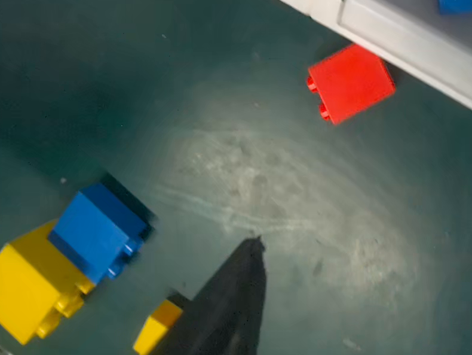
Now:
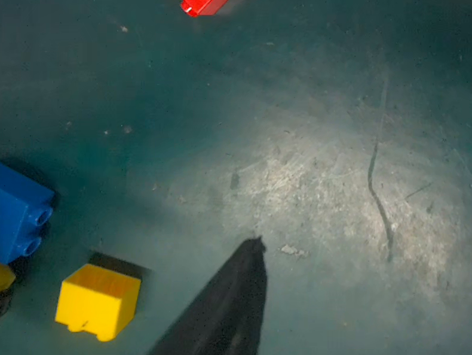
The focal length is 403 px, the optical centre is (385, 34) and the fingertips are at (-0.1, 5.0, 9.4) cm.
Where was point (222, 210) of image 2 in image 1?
[300, 290]
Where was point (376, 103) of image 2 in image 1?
[459, 241]
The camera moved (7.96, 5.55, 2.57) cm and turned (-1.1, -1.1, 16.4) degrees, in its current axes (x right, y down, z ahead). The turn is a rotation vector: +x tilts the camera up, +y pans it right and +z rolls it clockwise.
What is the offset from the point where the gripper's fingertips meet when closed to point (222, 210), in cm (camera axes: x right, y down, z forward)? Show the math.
Same point in image 1: (300, 290)
Lens distortion: small
Corrected for the turn = (300, 290) rotated by (1.1, 1.1, -16.4) degrees = (382, 291)
Shift in x = 382 - 222 = 160 px
Pixels from centre = 382 - 385 = -3 px
Depth = (focal length * move right - pixels from centre * move ahead) / shift = (403 * 7.96 - (-3) * 2.57) / 160 = (3207.88 - (-7.71)) / 160 = 3215.59 / 160 = 20.1 cm
Right of the camera ~ -8.2 cm
Down from the camera ~ 8.2 cm
Offset = (right, down, depth) - fingertips = (-8.2, 8.2, 20.1) - (-0.1, 5.0, 9.4) = (-8.1, 3.2, 10.7) cm
Between the fingers? no
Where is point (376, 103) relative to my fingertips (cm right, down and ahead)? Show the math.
Same point in image 1: (459, 241)
Lens distortion: small
Corrected for the turn = (459, 241) rotated by (1.1, 1.1, -16.4) degrees = (520, 202)
Shift in x = 520 - 376 = 144 px
Pixels from centre = 520 - 385 = 135 px
Depth = (focal length * move right - pixels from centre * move ahead) / shift = (403 * 7.96 - 135 * 2.57) / 144 = (3207.88 - 346.95) / 144 = 2860.93 / 144 = 19.9 cm
Right of the camera ~ -0.5 cm
Down from the camera ~ 3.2 cm
Offset = (right, down, depth) - fingertips = (-0.5, 3.2, 19.9) - (-0.1, 5.0, 9.4) = (-0.4, -1.8, 10.5) cm
Between the fingers? no
